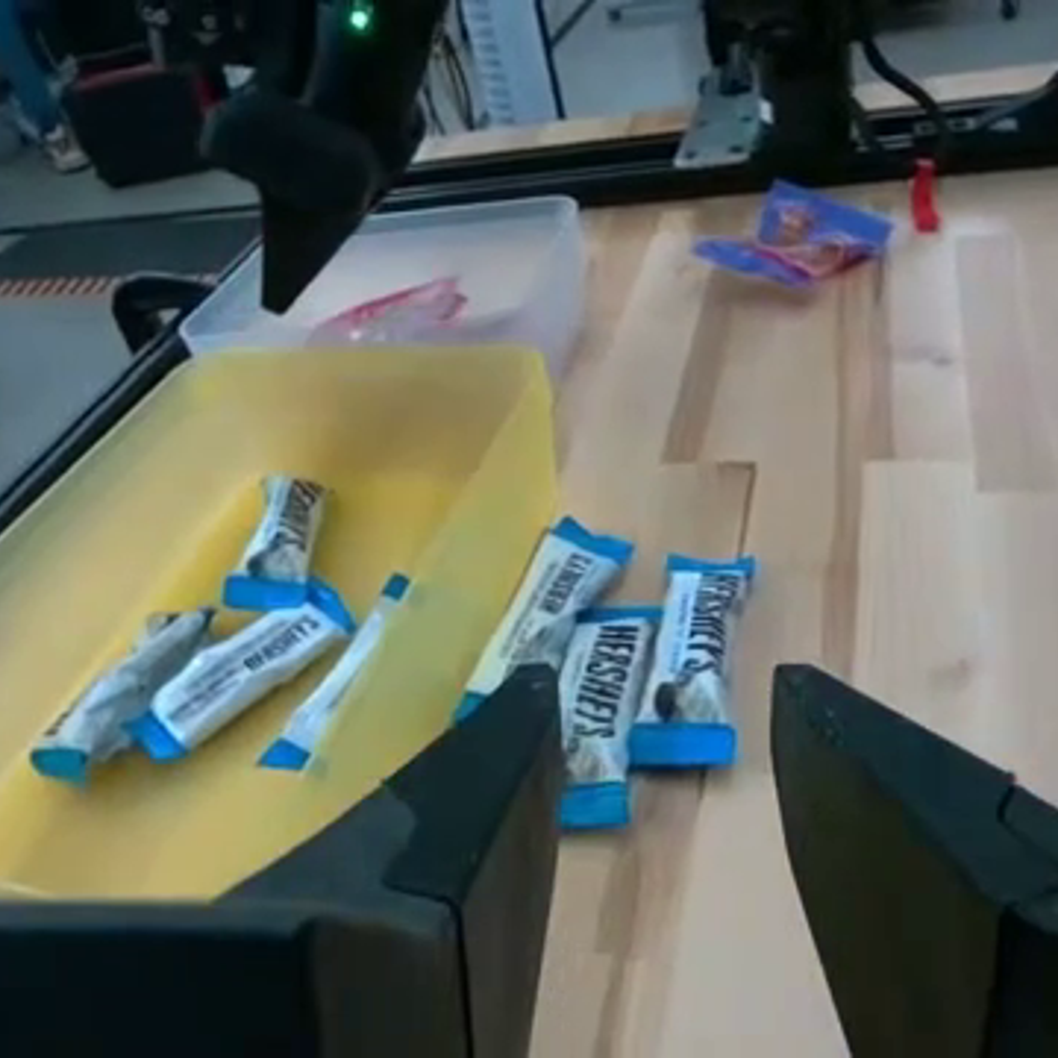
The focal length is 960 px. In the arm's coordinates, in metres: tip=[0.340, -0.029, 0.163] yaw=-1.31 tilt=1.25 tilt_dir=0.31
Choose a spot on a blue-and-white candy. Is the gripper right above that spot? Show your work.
Blue-and-white candy: pixel (233, 662)
Going straight down, the gripper lands: below the picture
Offset right in the picture ~ -0.168 m
Offset up in the picture ~ 0.175 m
Picture right, in the arm's axes = (cos(yaw), sin(yaw)) = (cos(-1.31), sin(-1.31)) = (0.258, -0.966)
Picture up, in the arm's axes = (-sin(yaw), cos(yaw)) = (0.966, 0.258)
Move = offset right * picture right + offset up * picture up = -0.168 * (0.258, -0.966) + 0.175 * (0.966, 0.258) = (0.126, 0.207) m
New position = tip + move = (0.340, -0.029) + (0.126, 0.207) = (0.466, 0.178) m
Length of the move = sqrt(0.126**2 + 0.207**2) = 0.242 m
Lined up (within 0.02 m)? 0.242 >= 0.02, so no
